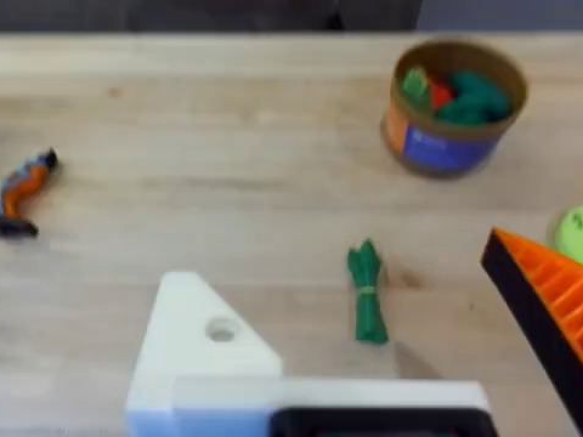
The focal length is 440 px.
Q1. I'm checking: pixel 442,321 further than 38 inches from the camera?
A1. No

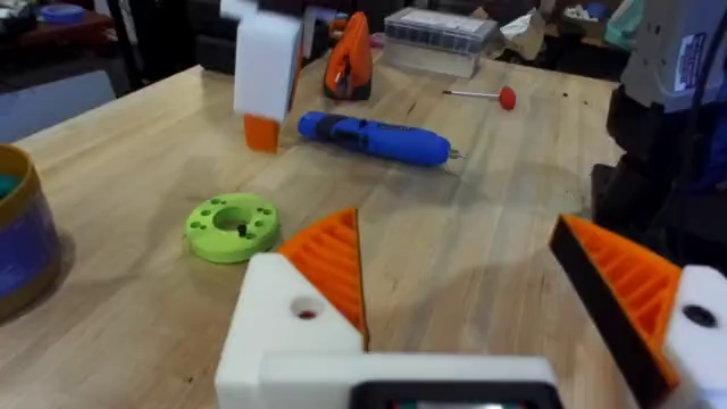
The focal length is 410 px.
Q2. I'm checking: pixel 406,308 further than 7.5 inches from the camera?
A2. Yes

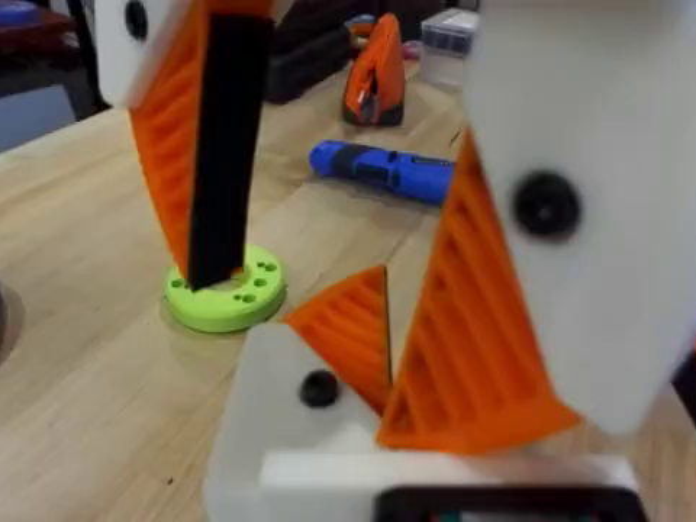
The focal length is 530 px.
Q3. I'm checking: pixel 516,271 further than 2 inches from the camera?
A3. Yes

